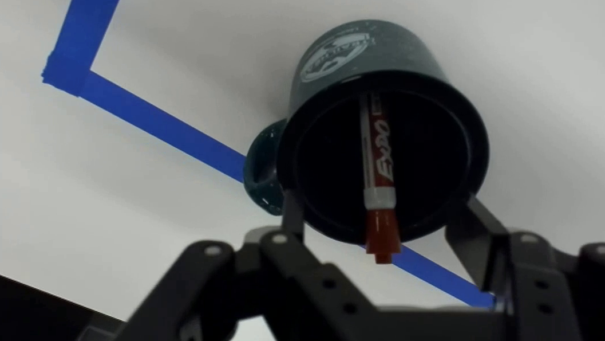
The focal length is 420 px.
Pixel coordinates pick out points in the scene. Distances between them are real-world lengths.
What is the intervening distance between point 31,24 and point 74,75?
0.122 feet

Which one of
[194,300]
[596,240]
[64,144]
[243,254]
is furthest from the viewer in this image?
[596,240]

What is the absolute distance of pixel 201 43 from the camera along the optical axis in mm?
263

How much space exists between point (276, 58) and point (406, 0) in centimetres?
8.5

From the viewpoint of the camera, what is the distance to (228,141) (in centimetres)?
30.7

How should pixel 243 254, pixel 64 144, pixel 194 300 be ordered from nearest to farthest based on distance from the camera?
pixel 194 300, pixel 243 254, pixel 64 144

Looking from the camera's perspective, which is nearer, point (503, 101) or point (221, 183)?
point (503, 101)

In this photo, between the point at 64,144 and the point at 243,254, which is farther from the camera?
the point at 64,144

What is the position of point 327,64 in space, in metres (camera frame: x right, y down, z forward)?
(0.013, -0.053, 0.211)

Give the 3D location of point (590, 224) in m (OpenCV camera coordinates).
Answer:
(0.237, 0.044, 0.350)

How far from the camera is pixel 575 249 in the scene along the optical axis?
36.7 centimetres

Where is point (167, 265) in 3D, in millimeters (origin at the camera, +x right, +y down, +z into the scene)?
(-126, 88, 391)

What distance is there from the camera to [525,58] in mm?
265

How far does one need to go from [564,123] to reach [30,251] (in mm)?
451

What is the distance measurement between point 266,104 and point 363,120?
3.27 inches

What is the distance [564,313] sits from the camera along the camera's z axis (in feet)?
0.284

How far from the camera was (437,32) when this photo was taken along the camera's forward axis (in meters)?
0.256

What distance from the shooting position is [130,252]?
0.381 meters

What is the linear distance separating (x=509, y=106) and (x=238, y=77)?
18.3 cm

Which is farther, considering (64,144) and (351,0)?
(64,144)

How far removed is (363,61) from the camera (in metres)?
0.196

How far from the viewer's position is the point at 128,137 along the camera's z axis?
306mm
